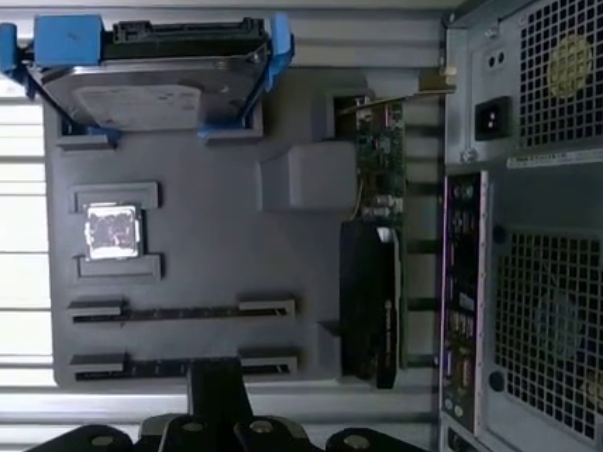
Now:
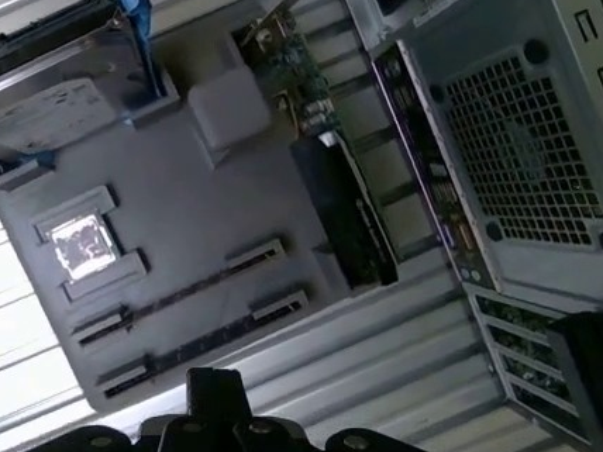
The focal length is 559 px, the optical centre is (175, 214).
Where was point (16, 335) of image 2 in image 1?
[13, 285]
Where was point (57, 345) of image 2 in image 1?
[45, 309]
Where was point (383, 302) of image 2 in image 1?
[360, 397]
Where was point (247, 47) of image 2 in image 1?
[343, 116]
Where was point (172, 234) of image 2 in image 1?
[197, 254]
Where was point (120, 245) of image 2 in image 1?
[146, 244]
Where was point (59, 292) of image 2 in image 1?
[72, 263]
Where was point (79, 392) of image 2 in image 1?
[49, 361]
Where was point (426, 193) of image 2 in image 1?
[443, 316]
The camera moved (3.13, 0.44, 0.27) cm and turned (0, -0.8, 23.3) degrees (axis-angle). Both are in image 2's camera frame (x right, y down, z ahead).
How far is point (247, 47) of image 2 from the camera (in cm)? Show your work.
In image 1: (343, 116)
Lens distortion: small
Corrected for the turn = (343, 116) rotated by (0, 0.8, -23.3) degrees = (299, 55)
Disparity in x = 299 - 247 = 52 px
Pixels from centre = 299 - 175 = 124 px
Depth = (focal length * move right - pixels from centre * move ahead) / disparity = (559 * 3.13 - 124 * 0.27) / 52 = (1749.67 - 33.48) / 52 = 1716.19 / 52 = 33.0 cm
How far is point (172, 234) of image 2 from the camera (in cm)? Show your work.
In image 1: (197, 254)
Lens distortion: small
Corrected for the turn = (197, 254) rotated by (0, 0.8, -23.3) degrees = (219, 240)
Disparity in x = 219 - 172 = 47 px
Pixels from centre = 219 - 175 = 44 px
Depth = (focal length * move right - pixels from centre * move ahead) / disparity = (559 * 3.13 - 44 * 0.27) / 47 = (1749.67 - 11.88) / 47 = 1737.79 / 47 = 37.0 cm
